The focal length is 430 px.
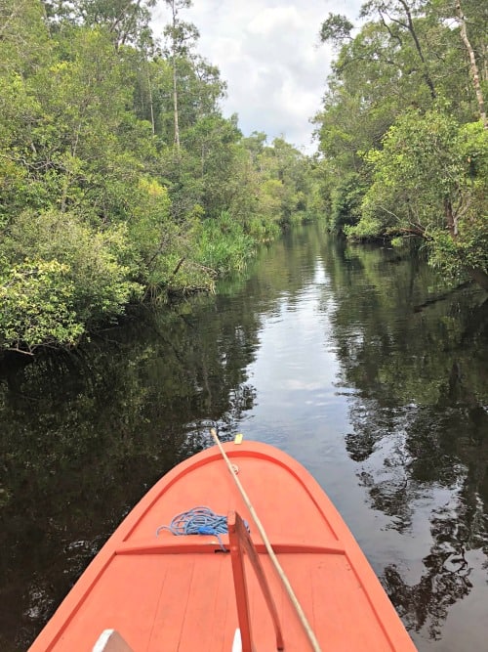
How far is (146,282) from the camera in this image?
16.8 m

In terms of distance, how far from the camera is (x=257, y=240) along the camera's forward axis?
4019 centimetres

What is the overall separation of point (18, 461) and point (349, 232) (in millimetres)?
32090

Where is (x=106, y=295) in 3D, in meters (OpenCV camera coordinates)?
(-3.68, -0.81, 11.64)

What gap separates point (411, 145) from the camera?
432 inches

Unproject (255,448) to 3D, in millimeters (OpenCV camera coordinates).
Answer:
(128, 1396, 4961)

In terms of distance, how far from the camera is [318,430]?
670cm

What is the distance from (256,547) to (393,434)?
145 inches

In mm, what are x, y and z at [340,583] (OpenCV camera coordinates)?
(651, 1738, 2936)

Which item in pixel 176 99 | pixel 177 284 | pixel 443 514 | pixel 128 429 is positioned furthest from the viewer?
pixel 176 99

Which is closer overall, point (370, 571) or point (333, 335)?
point (370, 571)

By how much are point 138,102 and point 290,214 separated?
34.8m

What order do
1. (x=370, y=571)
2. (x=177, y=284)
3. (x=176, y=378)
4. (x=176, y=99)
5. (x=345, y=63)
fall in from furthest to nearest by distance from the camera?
(x=176, y=99) > (x=345, y=63) > (x=177, y=284) > (x=176, y=378) > (x=370, y=571)

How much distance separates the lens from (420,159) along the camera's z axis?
36.1 feet

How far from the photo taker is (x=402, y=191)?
45.6 feet

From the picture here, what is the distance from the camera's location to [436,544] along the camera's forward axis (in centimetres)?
413

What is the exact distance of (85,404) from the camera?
29.2 ft

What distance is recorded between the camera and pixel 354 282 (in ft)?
59.9

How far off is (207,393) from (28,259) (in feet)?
15.3

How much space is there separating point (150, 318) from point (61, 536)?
12.3 m

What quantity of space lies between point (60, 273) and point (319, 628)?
9.26 meters

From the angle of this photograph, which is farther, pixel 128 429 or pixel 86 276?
pixel 86 276

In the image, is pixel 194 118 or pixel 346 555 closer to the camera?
pixel 346 555
